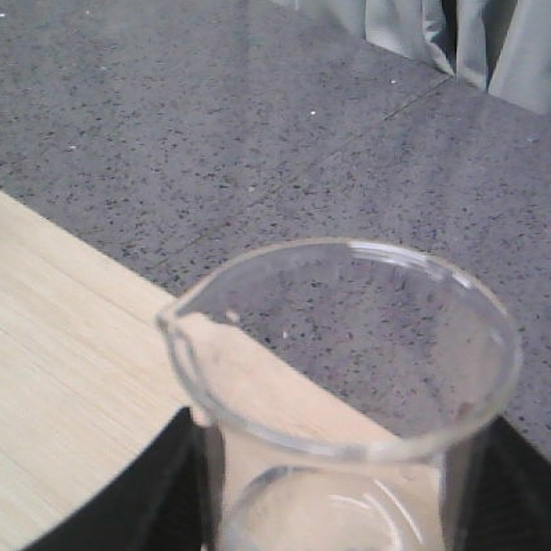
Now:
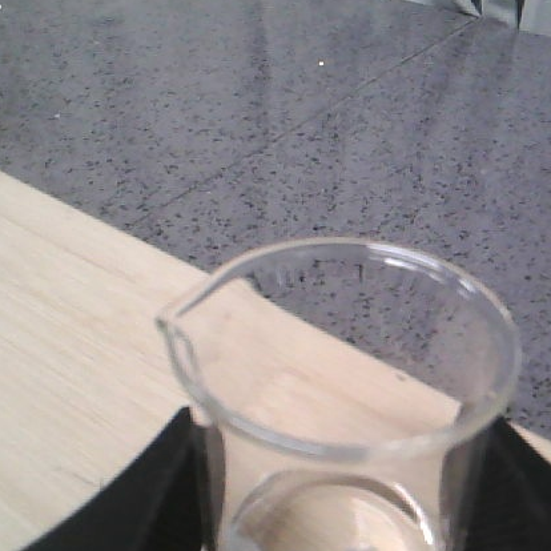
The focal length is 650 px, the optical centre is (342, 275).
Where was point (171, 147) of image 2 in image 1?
[181, 190]
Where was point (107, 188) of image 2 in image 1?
[126, 229]
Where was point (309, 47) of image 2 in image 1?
[301, 93]
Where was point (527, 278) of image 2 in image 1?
hidden
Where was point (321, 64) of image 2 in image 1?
[313, 113]
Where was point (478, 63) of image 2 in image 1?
[452, 126]
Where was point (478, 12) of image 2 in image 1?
[453, 71]
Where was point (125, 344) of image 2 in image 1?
[167, 394]
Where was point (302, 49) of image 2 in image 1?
[296, 95]
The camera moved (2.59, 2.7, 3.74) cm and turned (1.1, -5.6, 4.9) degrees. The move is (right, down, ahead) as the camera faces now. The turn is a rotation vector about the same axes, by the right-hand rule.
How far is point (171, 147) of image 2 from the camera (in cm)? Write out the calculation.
Same point in image 1: (181, 190)
Lens distortion: small
Corrected for the turn = (181, 190) rotated by (-1.1, 5.6, -4.9) degrees = (241, 215)
Shift in x = 241 - 171 = 70 px
Pixels from centre = 241 - 342 = -101 px
Depth = (focal length * move right - pixels from centre * move ahead) / shift = (650 * 2.59 - (-101) * 3.74) / 70 = (1683.5 - (-377.74)) / 70 = 2061.24 / 70 = 29.4 cm
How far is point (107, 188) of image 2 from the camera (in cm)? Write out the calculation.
Same point in image 1: (126, 229)
Lens distortion: small
Corrected for the turn = (126, 229) rotated by (-1.1, 5.6, -4.9) degrees = (192, 258)
Shift in x = 192 - 107 = 85 px
Pixels from centre = 192 - 342 = -150 px
Depth = (focal length * move right - pixels from centre * move ahead) / shift = (650 * 2.59 - (-150) * 3.74) / 85 = (1683.5 - (-561)) / 85 = 2244.5 / 85 = 26.4 cm
